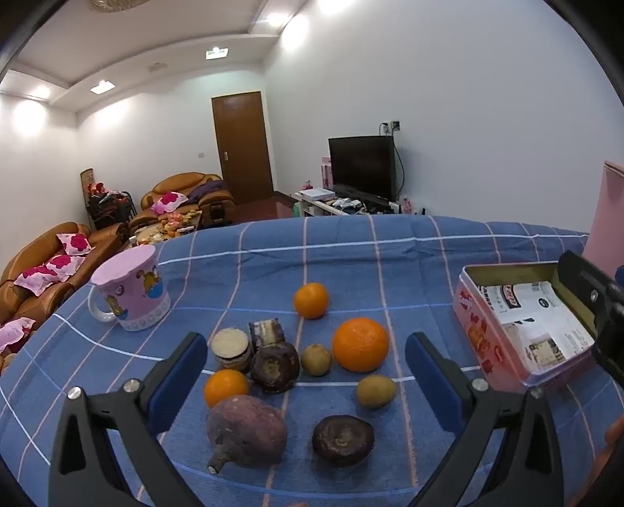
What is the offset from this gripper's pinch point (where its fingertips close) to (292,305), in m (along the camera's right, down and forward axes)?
(-0.014, 0.009, 0.138)

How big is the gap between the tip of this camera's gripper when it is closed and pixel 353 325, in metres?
0.07

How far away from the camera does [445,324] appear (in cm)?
21.1

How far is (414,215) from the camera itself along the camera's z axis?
307 millimetres

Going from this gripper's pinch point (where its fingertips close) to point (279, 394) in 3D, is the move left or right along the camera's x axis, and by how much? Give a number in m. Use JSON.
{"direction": "left", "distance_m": 0.020}

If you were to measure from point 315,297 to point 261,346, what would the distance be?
0.252 ft

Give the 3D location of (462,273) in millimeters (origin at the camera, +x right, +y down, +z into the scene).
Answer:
(164, 8, 210)

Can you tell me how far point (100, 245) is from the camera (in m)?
2.12

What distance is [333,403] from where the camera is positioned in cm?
15.8

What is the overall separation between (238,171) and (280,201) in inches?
38.65

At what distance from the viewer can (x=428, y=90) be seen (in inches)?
38.88

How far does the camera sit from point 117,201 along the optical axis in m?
2.77

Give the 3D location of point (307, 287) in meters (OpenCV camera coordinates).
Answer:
(0.002, 0.022, 0.247)

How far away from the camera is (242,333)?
0.20m

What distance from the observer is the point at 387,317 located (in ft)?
0.77

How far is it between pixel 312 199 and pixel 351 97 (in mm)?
1009

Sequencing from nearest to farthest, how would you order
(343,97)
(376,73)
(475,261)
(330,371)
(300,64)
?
(330,371), (475,261), (376,73), (343,97), (300,64)

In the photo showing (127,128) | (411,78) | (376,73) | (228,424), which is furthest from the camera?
(127,128)

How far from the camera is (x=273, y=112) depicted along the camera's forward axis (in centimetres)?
344.4

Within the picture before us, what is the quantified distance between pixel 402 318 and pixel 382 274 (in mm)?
66

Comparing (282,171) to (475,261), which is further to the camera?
(282,171)

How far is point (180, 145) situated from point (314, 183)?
8.311ft

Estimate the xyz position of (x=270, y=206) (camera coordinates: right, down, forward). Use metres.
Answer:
(-0.573, -0.993, 3.857)

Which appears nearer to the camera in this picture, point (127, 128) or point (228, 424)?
point (228, 424)

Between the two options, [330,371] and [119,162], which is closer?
[330,371]

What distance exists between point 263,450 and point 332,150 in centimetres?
215.7

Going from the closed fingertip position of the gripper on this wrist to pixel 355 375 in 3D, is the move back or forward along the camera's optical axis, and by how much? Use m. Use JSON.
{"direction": "forward", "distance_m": 0.048}
